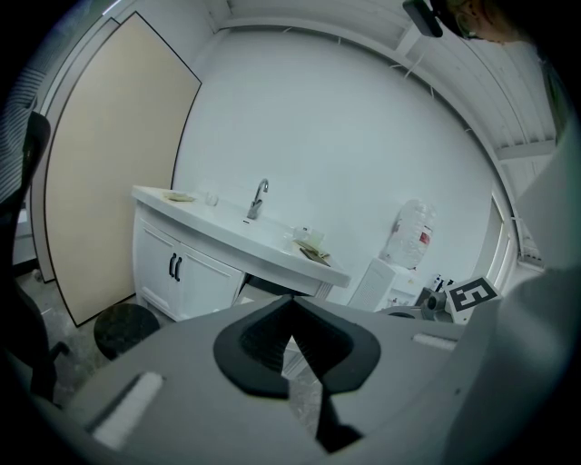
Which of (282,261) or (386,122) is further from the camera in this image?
(386,122)

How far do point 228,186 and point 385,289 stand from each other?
1.238 m

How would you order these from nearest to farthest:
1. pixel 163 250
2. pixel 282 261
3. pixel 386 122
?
1. pixel 282 261
2. pixel 163 250
3. pixel 386 122

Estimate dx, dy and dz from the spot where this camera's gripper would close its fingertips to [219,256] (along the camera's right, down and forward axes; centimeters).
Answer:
(-27.7, 4.1, 36.2)

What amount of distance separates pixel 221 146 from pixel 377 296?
1498mm

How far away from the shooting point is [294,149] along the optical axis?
83.0cm

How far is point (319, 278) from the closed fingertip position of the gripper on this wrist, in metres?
0.351

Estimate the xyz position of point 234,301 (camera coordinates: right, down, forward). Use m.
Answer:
(-0.234, 0.289, 0.506)

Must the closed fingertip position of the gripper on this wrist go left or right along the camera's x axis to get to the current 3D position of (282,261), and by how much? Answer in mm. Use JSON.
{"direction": "left", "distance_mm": 35}

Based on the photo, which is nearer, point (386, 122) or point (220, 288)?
point (220, 288)

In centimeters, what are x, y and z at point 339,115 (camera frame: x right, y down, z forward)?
(34.8, -82.9, 77.9)

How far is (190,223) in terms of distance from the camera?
1.349 ft

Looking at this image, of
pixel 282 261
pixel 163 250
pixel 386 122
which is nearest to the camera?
pixel 282 261

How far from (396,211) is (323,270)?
875 millimetres

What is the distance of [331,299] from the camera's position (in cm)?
101.8

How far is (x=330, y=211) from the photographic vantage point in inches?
35.21

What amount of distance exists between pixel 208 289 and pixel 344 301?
101.0 cm

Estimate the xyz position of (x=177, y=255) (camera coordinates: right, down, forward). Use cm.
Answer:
(-47.7, 10.3, 47.3)

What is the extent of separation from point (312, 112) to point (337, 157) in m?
0.382

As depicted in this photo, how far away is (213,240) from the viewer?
0.460 meters

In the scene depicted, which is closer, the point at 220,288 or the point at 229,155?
the point at 220,288

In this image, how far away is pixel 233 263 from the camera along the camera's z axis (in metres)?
0.476

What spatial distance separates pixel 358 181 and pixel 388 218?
36.4cm

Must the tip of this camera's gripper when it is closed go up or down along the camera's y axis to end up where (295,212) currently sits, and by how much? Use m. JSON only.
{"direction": "up", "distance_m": 0.175}

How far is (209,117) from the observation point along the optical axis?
79.1 cm

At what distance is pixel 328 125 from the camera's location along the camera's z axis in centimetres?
79.6

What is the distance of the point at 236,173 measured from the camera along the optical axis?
860 mm
